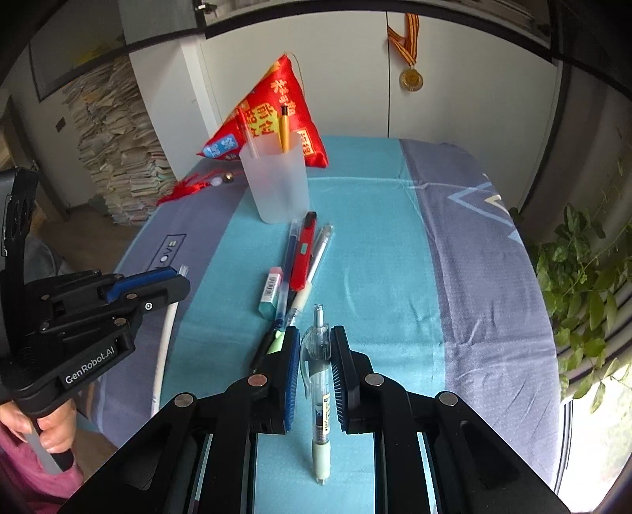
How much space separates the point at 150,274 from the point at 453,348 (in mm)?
247

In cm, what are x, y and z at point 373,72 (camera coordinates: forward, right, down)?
(45.6, 15.3, -50.3)

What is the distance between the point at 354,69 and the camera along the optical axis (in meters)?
0.460

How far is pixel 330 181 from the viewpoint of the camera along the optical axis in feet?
1.107

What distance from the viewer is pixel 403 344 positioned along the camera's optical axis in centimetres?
18.7

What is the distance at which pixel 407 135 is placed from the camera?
0.580m

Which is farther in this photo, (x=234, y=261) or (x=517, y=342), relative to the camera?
(x=234, y=261)

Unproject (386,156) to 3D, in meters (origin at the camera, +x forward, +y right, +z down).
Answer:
(0.376, 0.126, -0.197)

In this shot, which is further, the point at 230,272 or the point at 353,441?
the point at 230,272

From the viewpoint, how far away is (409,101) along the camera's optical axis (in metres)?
0.497

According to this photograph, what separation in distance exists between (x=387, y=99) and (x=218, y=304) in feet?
2.073

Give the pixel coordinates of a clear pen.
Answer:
(320,391)

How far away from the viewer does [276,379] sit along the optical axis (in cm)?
8.0

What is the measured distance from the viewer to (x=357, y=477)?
0.418 feet

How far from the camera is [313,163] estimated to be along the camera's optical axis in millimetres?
364

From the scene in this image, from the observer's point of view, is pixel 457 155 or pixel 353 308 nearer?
pixel 353 308

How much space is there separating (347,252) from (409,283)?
7.3 cm

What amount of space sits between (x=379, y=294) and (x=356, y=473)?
0.158 metres
